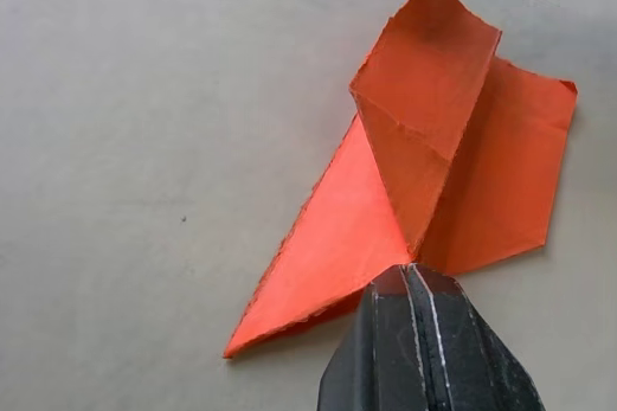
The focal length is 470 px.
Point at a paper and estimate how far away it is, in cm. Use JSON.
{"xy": [439, 177], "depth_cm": 11.9}
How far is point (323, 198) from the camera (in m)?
0.127
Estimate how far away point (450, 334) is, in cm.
6.7
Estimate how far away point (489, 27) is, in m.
0.160
